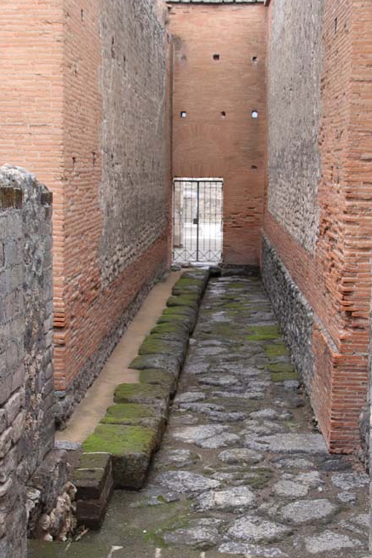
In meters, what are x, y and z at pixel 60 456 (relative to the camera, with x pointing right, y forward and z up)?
(-0.91, 5.23, -1.28)

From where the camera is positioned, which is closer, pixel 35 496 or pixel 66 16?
pixel 35 496

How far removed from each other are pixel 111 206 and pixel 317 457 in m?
4.87

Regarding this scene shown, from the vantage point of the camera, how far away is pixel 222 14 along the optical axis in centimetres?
1823

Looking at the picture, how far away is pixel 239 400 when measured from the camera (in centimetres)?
859

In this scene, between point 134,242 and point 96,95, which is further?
point 134,242

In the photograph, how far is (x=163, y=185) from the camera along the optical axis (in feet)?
54.9

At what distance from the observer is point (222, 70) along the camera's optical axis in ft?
60.3

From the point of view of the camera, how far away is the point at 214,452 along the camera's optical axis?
7.00 meters

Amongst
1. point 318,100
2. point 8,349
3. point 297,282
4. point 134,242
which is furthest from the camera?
point 134,242

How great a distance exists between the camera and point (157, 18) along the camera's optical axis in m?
15.4

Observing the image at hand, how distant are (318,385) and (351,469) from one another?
1.14 m

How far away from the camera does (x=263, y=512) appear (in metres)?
5.79

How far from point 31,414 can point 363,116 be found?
3845 mm

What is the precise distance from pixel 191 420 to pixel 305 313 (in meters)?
2.08

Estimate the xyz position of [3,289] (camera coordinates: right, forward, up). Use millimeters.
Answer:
(-878, 3473, -49)

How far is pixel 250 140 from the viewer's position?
60.5 ft

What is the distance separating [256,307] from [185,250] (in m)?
8.40

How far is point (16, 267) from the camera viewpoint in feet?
12.2

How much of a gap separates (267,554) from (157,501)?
1.18 m

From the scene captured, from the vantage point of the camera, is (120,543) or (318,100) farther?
(318,100)

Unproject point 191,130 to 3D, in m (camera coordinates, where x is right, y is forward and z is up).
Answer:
(0.13, 18.67, 3.85)

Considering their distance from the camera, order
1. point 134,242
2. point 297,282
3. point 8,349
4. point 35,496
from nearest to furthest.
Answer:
point 8,349 → point 35,496 → point 297,282 → point 134,242
